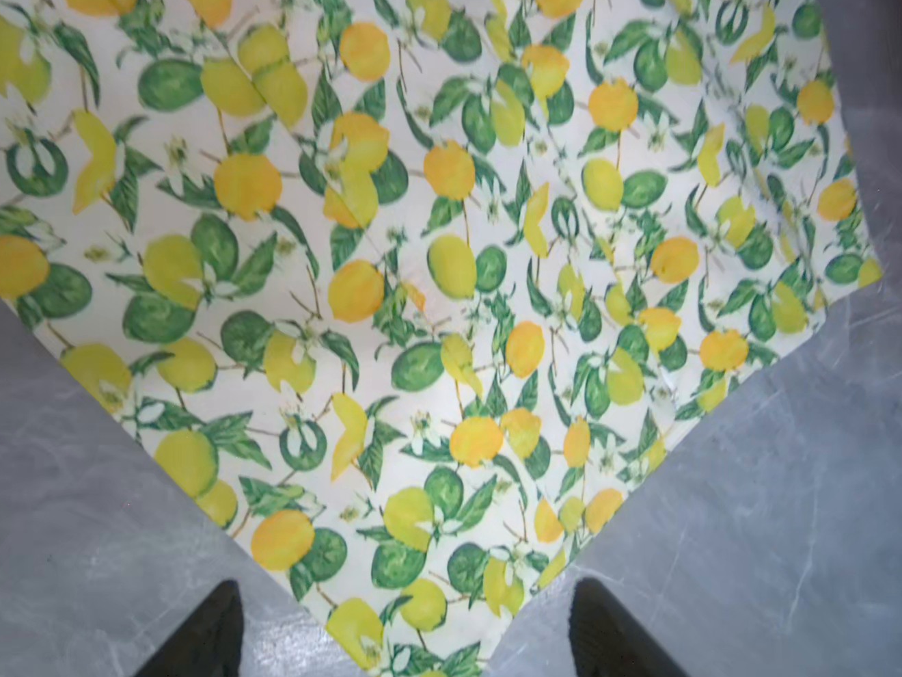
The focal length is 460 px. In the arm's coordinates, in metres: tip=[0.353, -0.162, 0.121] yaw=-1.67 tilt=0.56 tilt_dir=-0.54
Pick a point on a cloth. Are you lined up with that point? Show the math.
Cloth: pixel (411, 217)
Spot straight below the gripper: (343, 483)
Error right in the picture ≈ 0.024 m
Error up in the picture ≈ 0.102 m
Picture right, in the arm's axes = (cos(yaw), sin(yaw)) = (cos(-1.67), sin(-1.67)) = (-0.099, -0.995)
Picture up, in the arm's axes = (-sin(yaw), cos(yaw)) = (0.995, -0.099)
Move = error right × picture right + error up × picture up = 0.024 × (-0.099, -0.995) + 0.102 × (0.995, -0.099) = (0.099, -0.034) m
New position = tip + move = (0.353, -0.162) + (0.099, -0.034) = (0.452, -0.196) m
Distance to move = √(0.099² + (-0.034)²) = 0.105 m
Lined up (within 0.02 m)? 0.105 ≥ 0.02, so no
